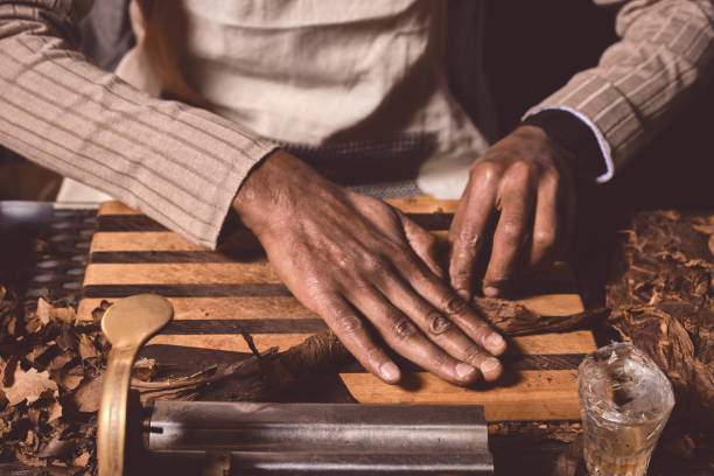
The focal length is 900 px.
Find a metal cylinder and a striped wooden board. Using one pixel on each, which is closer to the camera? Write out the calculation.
Metal cylinder: pixel (321, 439), depth ≈ 47.2 cm
Striped wooden board: pixel (286, 321), depth ≈ 57.6 cm
Depths: 47.2 < 57.6
Closer to the camera: metal cylinder
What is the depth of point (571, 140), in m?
0.659
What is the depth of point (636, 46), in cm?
71.1
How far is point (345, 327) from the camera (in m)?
0.549
